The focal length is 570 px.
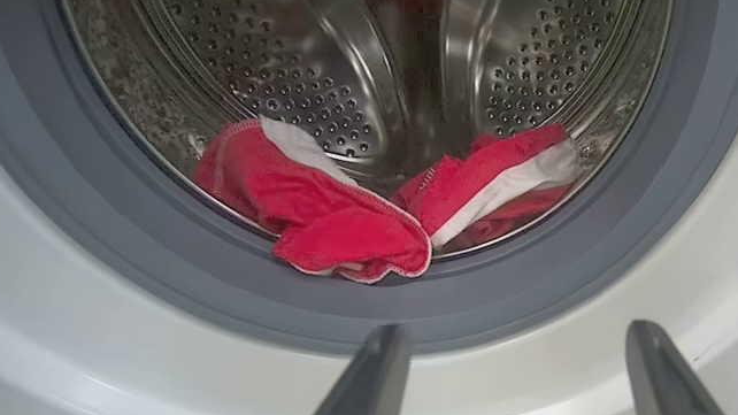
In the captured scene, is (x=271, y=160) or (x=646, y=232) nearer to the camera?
(x=646, y=232)

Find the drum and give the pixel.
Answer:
(285, 20)

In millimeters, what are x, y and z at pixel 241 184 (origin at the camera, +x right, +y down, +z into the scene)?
(-76, -12, 376)

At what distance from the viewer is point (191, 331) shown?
1.050ft

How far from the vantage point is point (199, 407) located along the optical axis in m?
0.347

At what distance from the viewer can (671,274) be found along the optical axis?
283mm

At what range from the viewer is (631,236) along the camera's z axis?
0.271m

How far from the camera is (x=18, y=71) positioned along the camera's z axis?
0.841 feet

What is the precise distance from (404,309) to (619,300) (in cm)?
12.3

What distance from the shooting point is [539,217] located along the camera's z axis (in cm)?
33.3

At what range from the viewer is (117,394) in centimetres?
33.8

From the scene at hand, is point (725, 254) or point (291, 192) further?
point (291, 192)

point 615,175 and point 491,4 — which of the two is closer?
point 615,175

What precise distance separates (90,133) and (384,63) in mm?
338

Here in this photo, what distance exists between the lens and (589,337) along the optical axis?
0.312 metres

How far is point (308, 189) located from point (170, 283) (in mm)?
97

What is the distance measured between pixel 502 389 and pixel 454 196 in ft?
0.411

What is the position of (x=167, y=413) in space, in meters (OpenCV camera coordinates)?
(-0.112, 0.118, 0.344)
